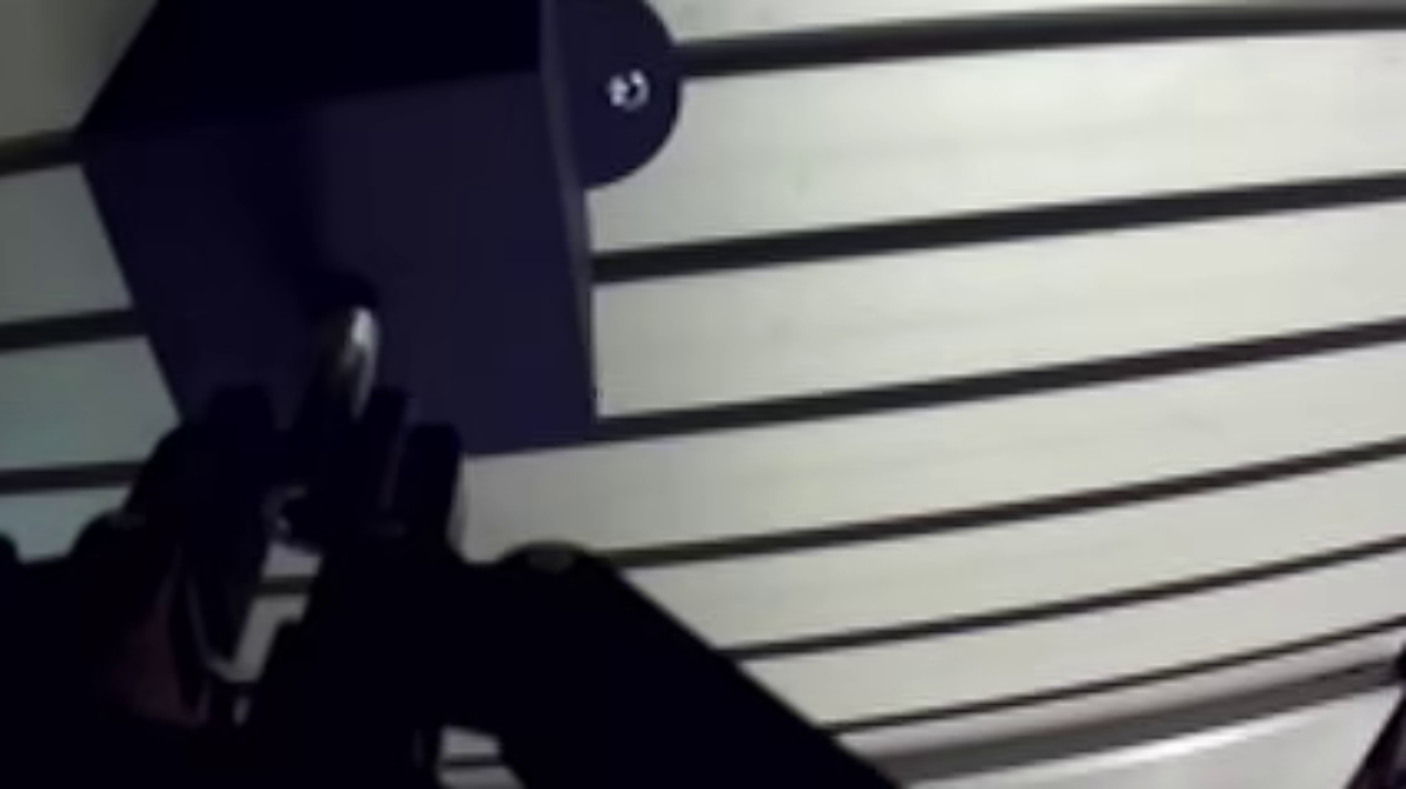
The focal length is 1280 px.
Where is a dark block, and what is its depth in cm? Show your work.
Position in the image: (319, 137)
Edge pixels: (110, 239), (573, 173)
Size in pixels = √((573 - 110)² + (239 - 173)²) = 468 px
Physical size ≈ 7.5 cm
Distance from the camera = focal length · physical size / size in pixels = 1280 · 7.5 / 468 = 20.5 cm
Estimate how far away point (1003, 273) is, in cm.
28.9
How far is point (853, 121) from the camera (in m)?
0.27
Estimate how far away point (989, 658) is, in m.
0.38
